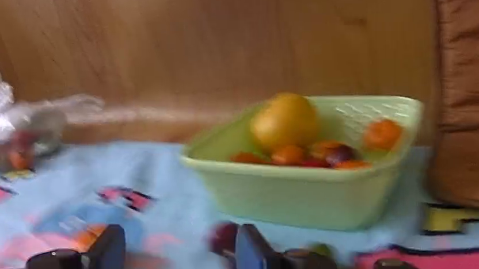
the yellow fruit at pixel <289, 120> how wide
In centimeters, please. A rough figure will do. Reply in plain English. 6 centimeters, roughly.
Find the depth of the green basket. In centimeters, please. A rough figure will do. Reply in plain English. The depth is 28 centimeters.
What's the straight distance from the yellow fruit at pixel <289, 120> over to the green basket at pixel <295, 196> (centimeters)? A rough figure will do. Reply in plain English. About 11 centimeters apart.
